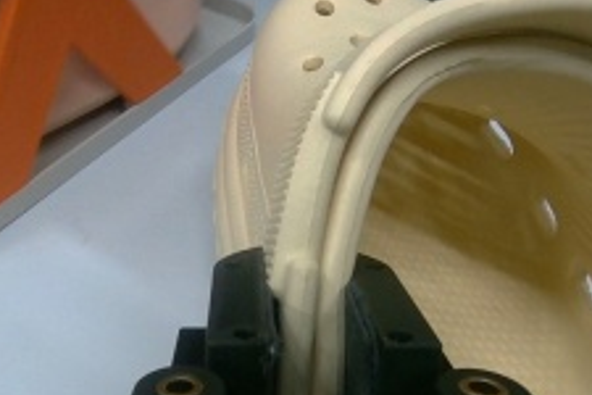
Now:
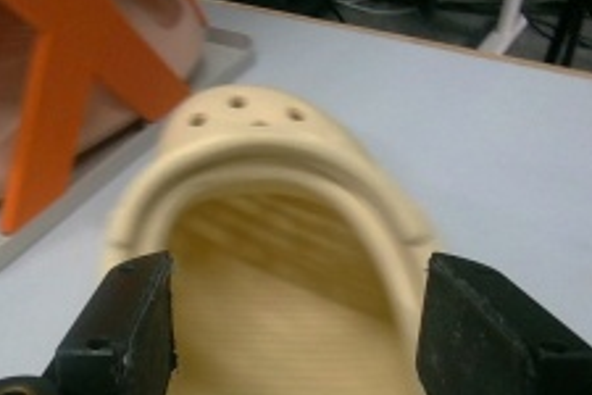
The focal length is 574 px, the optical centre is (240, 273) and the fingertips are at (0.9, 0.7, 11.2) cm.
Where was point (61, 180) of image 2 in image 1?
[24, 166]
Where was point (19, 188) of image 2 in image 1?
out of view
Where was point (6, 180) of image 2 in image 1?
out of view
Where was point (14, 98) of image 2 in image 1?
out of view
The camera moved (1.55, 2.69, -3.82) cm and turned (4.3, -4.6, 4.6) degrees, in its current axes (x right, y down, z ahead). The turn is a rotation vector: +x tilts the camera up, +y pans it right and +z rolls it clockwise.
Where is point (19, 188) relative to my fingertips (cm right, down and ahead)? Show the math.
Same point in image 1: out of view, so can't triangulate
Depth by eye ≈ 25.5 cm
Right of the camera = (x - centre x) · depth / focal length = (19 - 240) · 25.5 / 574 = -9.8 cm
Down from the camera = (y - centre y) · depth / focal length = (188 - 273) · 25.5 / 574 = -3.8 cm
Offset = (right, down, depth) - fingertips = (-9.8, -3.8, 25.5) - (0.9, 0.7, 11.2) = (-10.7, -4.5, 14.3) cm
Is that point where the fingertips would close? no
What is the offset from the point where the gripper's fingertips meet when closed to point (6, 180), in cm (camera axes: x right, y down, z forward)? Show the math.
Same point in image 1: out of view, so can't triangulate
Depth by eye ≈ 27.4 cm
Right of the camera = (x - centre x) · depth / focal length = (6 - 240) · 27.4 / 574 = -11.2 cm
Down from the camera = (y - centre y) · depth / focal length = (180 - 273) · 27.4 / 574 = -4.4 cm
Offset = (right, down, depth) - fingertips = (-11.2, -4.4, 27.4) - (0.9, 0.7, 11.2) = (-12.1, -5.1, 16.2) cm
Is that point where the fingertips would close? no
